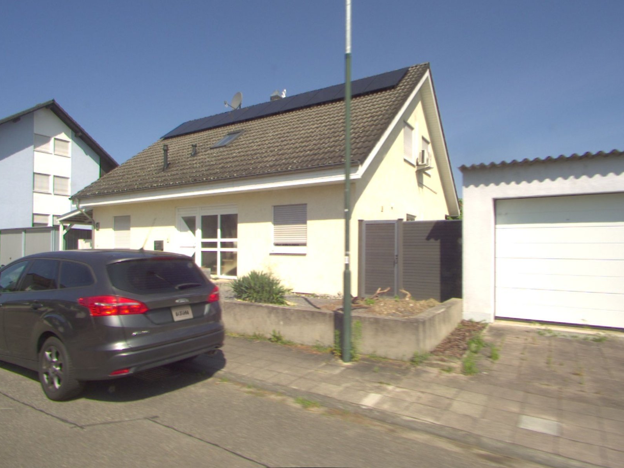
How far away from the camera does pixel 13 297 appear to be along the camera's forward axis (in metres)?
4.34

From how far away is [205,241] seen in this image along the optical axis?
12173 mm

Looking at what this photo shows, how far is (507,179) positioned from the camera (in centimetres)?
710

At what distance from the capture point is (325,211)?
9708mm

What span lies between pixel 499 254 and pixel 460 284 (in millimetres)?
1045

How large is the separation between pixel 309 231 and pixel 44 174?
26.5 meters

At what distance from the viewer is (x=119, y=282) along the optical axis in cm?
372

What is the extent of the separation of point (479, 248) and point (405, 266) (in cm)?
178

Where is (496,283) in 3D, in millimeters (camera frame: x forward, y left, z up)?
(7309, -3514, -903)

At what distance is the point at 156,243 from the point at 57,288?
9.39 m

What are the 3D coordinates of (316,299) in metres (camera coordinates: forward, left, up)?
(8.81, -0.09, -1.45)

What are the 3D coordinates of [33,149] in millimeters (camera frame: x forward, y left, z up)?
(26905, 19638, 5727)

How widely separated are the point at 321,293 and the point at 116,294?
635cm

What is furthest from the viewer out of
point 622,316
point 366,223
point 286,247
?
point 286,247

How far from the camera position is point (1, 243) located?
24075 mm

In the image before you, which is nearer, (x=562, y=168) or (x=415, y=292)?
(x=562, y=168)

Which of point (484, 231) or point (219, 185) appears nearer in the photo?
point (484, 231)

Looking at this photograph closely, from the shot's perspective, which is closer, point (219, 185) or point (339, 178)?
point (339, 178)

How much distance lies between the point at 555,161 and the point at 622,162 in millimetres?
908

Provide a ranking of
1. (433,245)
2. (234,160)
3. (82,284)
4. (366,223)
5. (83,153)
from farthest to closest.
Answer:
(83,153), (234,160), (366,223), (433,245), (82,284)

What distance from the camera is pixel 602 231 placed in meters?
6.60

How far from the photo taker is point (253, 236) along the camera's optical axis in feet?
35.9

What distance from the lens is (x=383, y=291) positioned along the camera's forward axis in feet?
29.2
